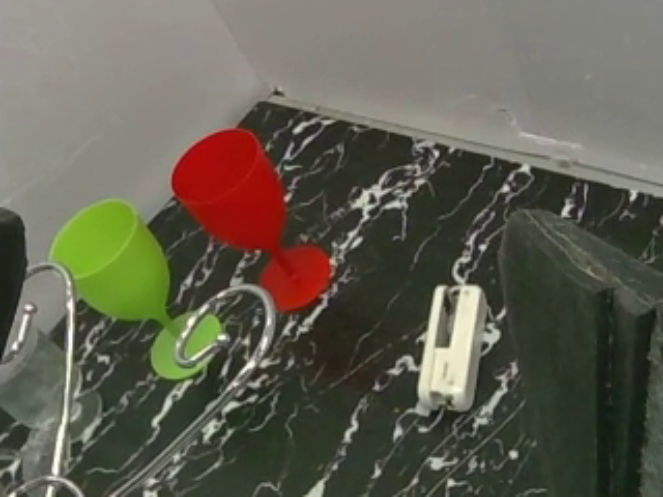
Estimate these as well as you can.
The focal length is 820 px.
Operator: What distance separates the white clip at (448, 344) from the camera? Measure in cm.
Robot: 64.2 cm
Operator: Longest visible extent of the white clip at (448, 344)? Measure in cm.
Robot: 10.1 cm
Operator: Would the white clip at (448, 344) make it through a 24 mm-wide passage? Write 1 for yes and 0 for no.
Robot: 0
